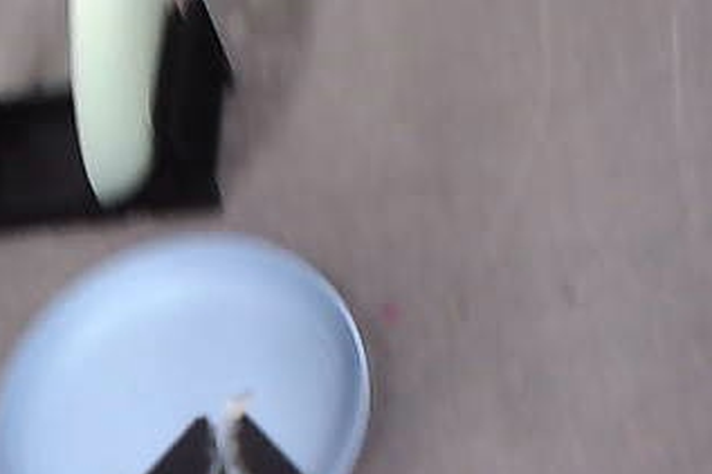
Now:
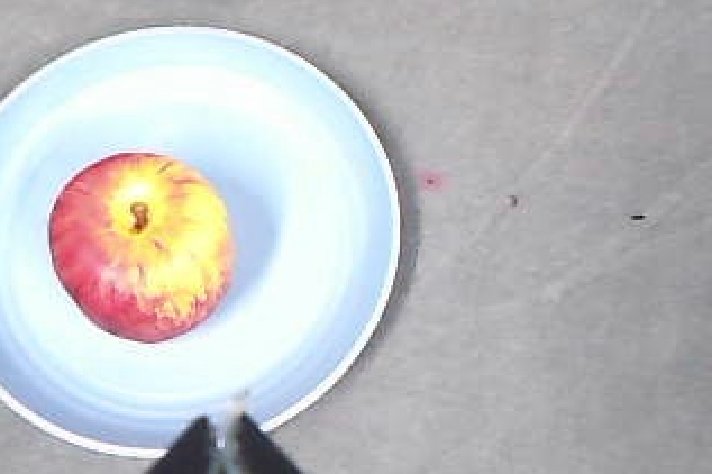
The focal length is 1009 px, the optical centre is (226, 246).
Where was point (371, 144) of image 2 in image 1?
[328, 294]
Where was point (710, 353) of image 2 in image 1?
[666, 387]
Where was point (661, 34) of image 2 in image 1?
[548, 153]
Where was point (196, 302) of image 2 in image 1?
hidden
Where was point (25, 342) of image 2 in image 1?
out of view
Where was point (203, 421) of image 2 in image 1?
on the gripper
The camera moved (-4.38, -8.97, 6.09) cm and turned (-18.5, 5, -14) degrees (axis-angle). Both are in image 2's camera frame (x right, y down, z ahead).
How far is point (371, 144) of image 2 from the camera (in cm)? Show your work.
Match in image 1: (328, 294)
Lens distortion: small
With the camera's turn undone = (328, 294) rotated by (18.5, -5, 14) degrees = (267, -22)
Disparity in y = -22 − 144 = -166 px
Pixels from centre = -22 − 246 = -268 px
Depth = (focal length × move down − pixels from centre × move ahead) / disparity = (1009 × (-8.97) − (-268) × 6.09) / (-166) = (-9050.73 − (-1632.12)) / (-166) = -7418.61 / (-166) = 44.7 cm
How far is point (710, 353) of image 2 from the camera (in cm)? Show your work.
Match in image 1: (666, 387)
Lens distortion: small
With the camera's turn undone = (666, 387) rotated by (18.5, -5, 14) degrees = (556, 151)
Disparity in y = 151 − 353 = -202 px
Pixels from centre = 151 − 246 = -95 px
Depth = (focal length × move down − pixels from centre × move ahead) / disparity = (1009 × (-8.97) − (-95) × 6.09) / (-202) = (-9050.73 − (-578.55)) / (-202) = -8472.18 / (-202) = 41.9 cm
